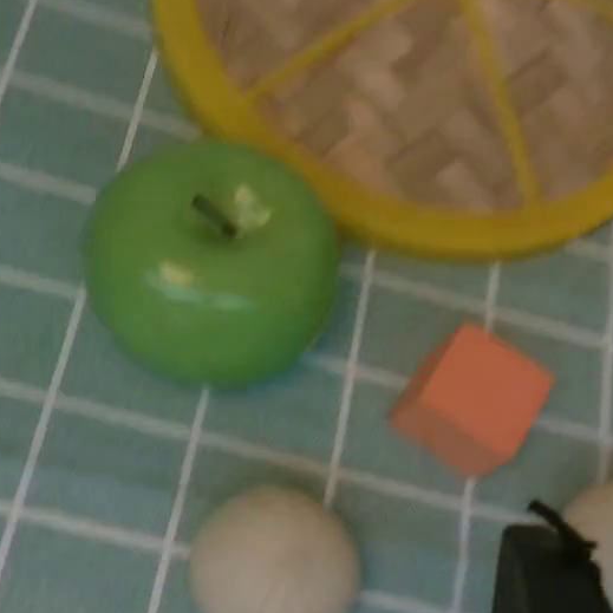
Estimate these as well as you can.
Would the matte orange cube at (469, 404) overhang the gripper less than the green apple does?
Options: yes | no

yes

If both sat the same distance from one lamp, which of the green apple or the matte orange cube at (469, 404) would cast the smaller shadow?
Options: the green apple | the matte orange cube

the matte orange cube

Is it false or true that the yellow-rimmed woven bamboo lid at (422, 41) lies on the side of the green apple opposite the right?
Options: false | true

false

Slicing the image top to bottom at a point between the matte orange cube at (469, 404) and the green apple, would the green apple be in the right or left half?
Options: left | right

left

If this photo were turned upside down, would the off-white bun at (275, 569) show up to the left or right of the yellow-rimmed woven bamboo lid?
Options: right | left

right

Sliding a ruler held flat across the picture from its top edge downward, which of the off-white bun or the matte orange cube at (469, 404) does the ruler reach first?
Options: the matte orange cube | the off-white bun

the matte orange cube

